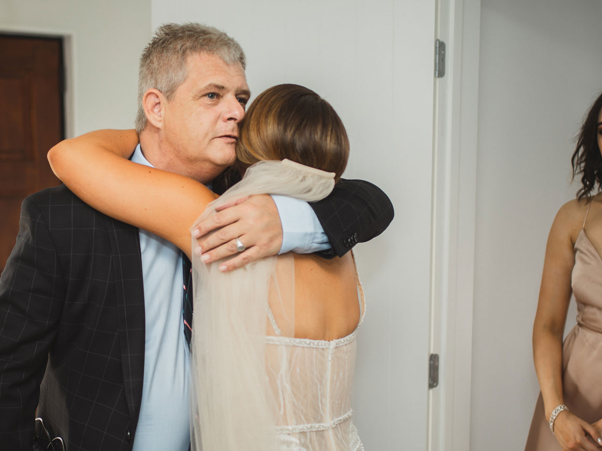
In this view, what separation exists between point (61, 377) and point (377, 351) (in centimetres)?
120

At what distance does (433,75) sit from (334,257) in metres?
1.01

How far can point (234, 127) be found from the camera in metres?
1.31

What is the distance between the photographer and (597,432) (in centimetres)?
196

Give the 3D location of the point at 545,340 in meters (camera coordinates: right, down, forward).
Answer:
(0.79, 0.37, 2.20)

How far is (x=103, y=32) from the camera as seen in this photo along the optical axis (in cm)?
331

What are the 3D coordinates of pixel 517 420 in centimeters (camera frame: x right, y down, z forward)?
(83, 76, 260)

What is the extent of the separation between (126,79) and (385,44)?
1.73 meters

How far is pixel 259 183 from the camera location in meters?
1.18

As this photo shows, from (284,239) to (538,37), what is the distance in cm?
181

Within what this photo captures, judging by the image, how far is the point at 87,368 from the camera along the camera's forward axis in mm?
1224

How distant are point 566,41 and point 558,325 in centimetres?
113

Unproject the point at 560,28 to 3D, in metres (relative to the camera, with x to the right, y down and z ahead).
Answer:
(0.97, -0.74, 2.63)

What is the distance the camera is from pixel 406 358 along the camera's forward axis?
7.18 ft

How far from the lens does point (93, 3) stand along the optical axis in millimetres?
3282

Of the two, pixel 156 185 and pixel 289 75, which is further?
pixel 289 75

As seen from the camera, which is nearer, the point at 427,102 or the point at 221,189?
the point at 221,189

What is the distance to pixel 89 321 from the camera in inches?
48.3

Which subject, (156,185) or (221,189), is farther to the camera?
(221,189)

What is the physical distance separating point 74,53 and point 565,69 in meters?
2.23

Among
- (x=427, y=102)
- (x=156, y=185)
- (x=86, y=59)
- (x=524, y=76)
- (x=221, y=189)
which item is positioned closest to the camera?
(x=156, y=185)

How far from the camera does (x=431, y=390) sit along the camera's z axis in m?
2.21

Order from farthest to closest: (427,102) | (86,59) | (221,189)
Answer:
(86,59) → (427,102) → (221,189)
